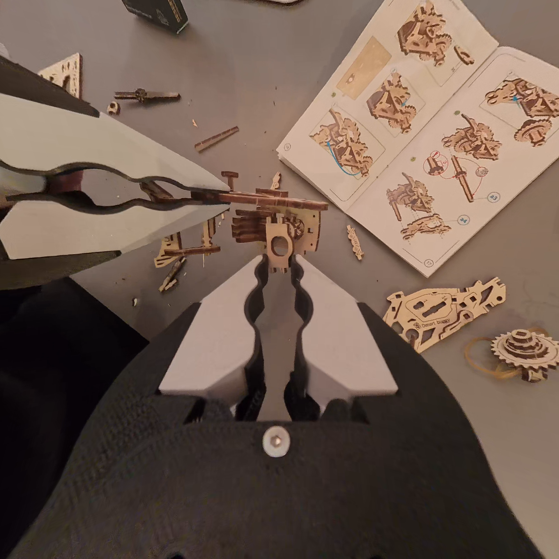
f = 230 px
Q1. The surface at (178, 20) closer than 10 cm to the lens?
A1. no

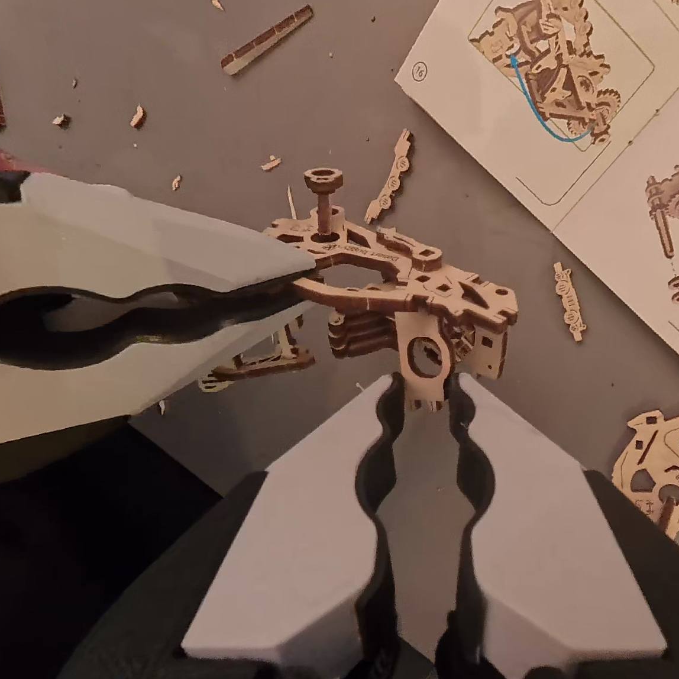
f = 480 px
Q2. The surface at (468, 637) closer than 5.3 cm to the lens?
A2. no

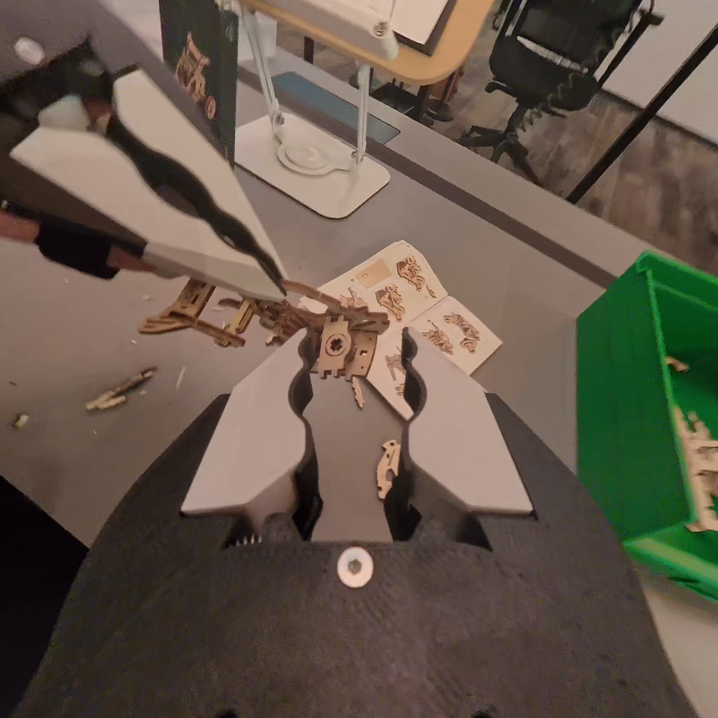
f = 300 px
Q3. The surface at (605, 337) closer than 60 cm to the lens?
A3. yes

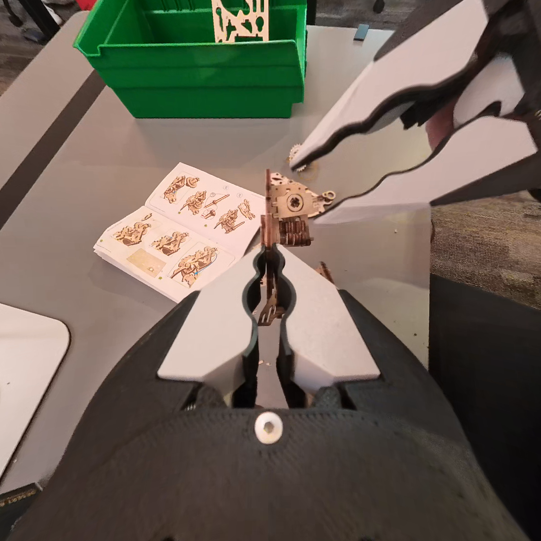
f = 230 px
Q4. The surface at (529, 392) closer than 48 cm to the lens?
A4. yes

